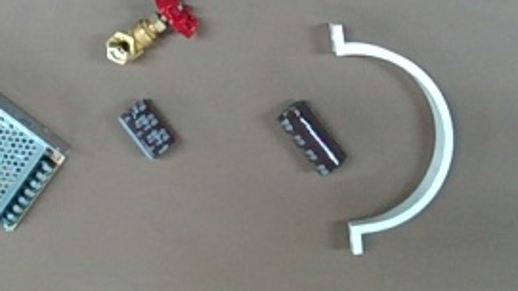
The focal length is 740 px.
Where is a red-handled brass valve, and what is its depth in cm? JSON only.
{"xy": [127, 44], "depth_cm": 64.1}
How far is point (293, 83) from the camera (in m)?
0.65
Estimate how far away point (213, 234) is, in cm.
66.9
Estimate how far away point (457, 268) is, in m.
0.65
